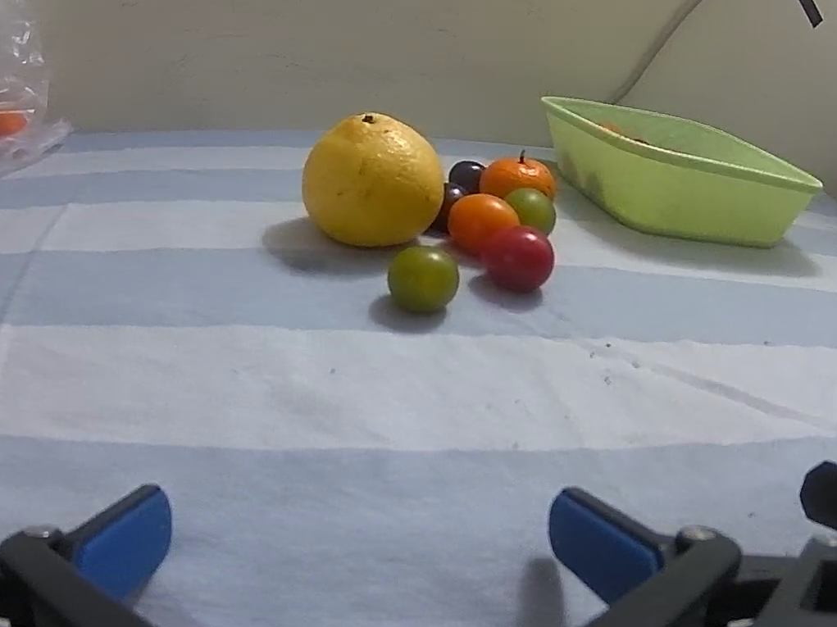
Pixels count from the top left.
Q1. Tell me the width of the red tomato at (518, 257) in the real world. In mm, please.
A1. 31 mm

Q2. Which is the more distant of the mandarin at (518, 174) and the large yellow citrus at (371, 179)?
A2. The mandarin

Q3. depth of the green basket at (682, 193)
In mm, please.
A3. 303 mm

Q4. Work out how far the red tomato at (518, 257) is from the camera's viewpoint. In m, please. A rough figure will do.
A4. 0.25 m

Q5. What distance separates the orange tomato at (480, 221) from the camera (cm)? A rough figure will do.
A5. 27 cm

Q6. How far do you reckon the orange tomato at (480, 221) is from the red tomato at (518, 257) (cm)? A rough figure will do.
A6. 3 cm

